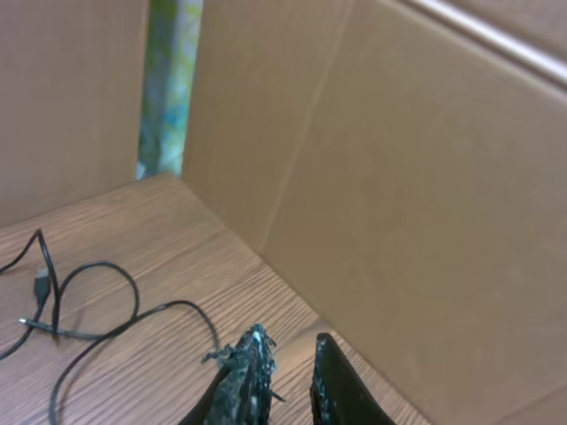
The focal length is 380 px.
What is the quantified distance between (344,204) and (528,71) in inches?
9.45

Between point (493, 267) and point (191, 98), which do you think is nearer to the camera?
point (493, 267)

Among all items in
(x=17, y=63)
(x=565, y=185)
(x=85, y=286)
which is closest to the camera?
(x=565, y=185)

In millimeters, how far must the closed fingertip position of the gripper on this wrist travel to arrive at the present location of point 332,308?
488

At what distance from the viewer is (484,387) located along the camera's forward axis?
0.437 m

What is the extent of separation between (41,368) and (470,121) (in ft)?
1.718

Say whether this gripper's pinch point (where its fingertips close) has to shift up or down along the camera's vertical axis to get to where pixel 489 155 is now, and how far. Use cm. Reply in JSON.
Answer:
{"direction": "up", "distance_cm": 8.6}

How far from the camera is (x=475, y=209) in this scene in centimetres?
36.8

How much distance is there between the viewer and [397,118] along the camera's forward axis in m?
0.388

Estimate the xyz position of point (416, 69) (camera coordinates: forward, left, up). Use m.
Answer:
(0.357, -0.126, 0.136)

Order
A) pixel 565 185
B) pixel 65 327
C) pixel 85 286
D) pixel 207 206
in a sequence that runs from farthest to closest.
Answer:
1. pixel 207 206
2. pixel 85 286
3. pixel 65 327
4. pixel 565 185

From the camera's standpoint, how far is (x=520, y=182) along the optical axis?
1.084ft

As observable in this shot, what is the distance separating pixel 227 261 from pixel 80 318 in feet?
0.708

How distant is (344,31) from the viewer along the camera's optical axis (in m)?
0.393

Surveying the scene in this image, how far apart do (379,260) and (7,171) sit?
19.04 inches

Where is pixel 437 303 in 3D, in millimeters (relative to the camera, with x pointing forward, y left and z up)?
(438, -179, -106)

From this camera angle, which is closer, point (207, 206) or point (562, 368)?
point (562, 368)

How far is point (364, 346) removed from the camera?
1.805 feet

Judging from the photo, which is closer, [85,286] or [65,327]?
[65,327]

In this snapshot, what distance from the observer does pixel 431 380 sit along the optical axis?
19.21 inches

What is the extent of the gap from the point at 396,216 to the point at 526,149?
15.1cm

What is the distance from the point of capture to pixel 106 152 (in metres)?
0.588

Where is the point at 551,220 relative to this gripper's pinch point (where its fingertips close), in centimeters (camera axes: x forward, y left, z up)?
(23.0, -23.1, 2.8)

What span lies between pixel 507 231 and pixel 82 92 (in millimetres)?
523

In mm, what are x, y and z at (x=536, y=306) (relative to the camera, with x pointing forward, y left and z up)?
(361, -246, -91)

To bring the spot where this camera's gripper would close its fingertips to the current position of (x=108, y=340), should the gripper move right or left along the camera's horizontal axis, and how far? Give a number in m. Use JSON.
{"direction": "left", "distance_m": 0.220}

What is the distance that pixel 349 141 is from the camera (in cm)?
43.8
